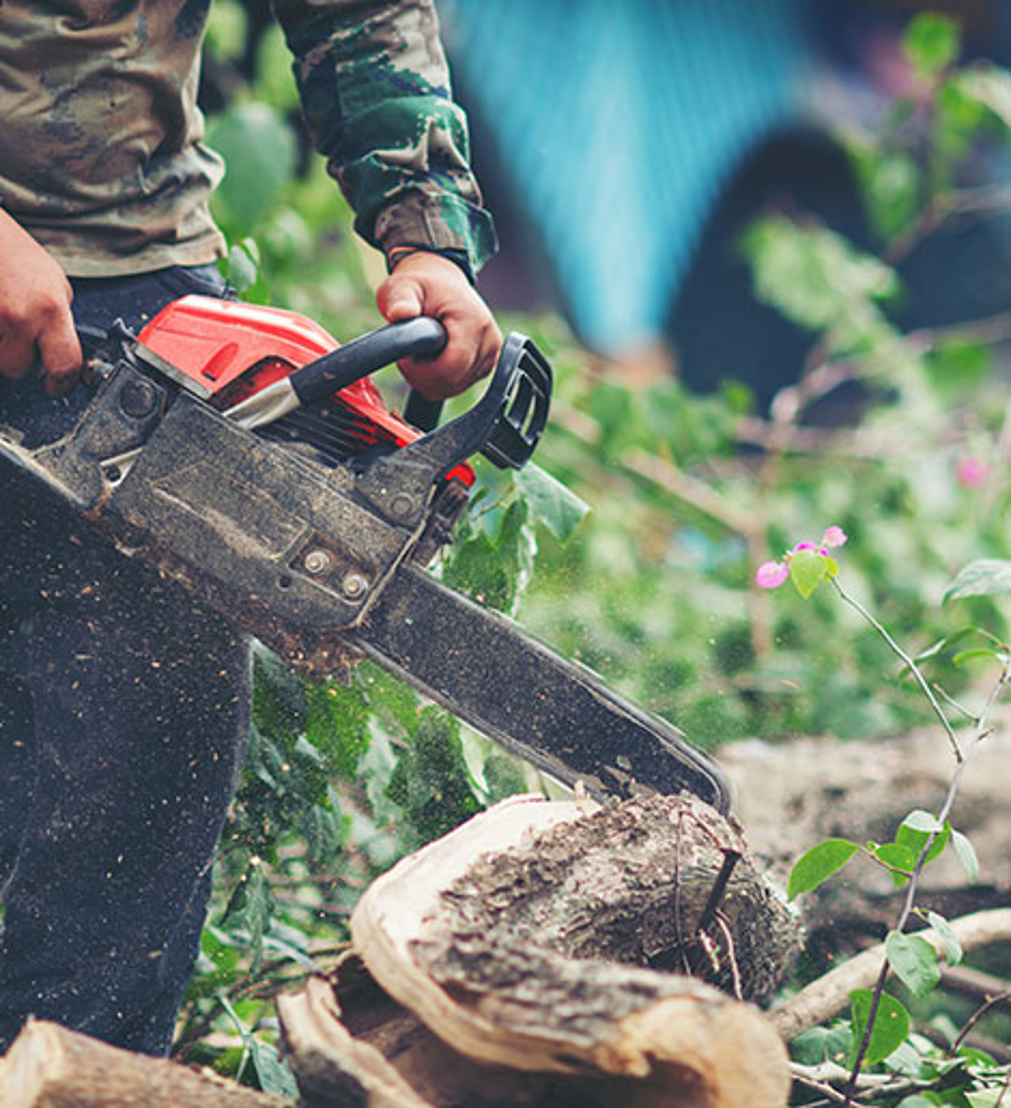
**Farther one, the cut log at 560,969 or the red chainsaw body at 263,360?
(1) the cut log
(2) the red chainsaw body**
(2) the red chainsaw body

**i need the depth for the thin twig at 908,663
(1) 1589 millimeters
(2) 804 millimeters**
(1) 1589 millimeters

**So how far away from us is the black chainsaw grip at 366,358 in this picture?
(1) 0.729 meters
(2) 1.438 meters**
(2) 1.438 meters

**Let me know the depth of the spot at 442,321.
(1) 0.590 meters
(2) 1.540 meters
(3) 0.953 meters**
(2) 1.540 meters

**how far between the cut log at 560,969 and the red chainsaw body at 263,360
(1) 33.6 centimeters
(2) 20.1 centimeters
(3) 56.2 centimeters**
(3) 56.2 centimeters

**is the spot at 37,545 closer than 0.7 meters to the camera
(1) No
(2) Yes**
(1) No

